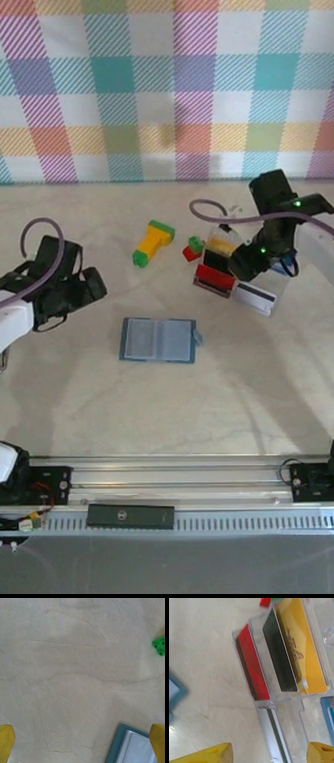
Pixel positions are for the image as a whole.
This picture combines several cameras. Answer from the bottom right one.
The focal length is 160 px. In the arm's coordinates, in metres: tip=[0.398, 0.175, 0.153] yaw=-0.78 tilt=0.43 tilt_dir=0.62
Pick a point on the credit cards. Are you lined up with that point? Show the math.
Credit cards: pixel (295, 657)
Spot straight below the gripper: (262, 717)
Gap right in the picture ~ 0.031 m
Gap up in the picture ~ 0.068 m
Picture right, in the arm's axes = (cos(yaw), sin(yaw)) = (cos(-0.78), sin(-0.78)) = (0.711, -0.703)
Picture up, in the arm's axes = (-sin(yaw), cos(yaw)) = (0.703, 0.711)
Move = gap right * picture right + gap up * picture up = 0.031 * (0.711, -0.703) + 0.068 * (0.703, 0.711) = (0.070, 0.027) m
Target = tip + move = (0.398, 0.175) + (0.070, 0.027) = (0.468, 0.202) m
Distance to move = sqrt(0.070**2 + 0.027**2) = 0.075 m
Lined up (within 0.02 m)? 0.075 >= 0.02, so no
